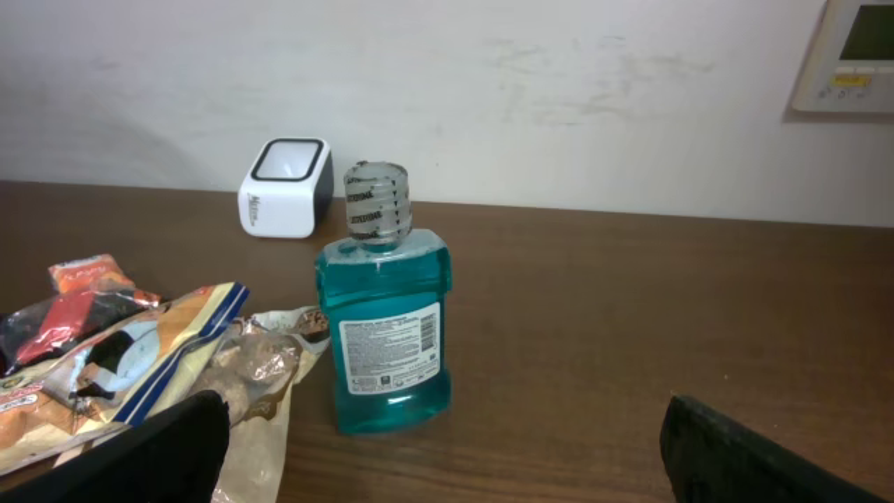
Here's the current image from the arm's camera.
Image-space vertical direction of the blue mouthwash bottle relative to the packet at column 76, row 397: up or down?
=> up
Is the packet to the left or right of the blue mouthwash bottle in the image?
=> left
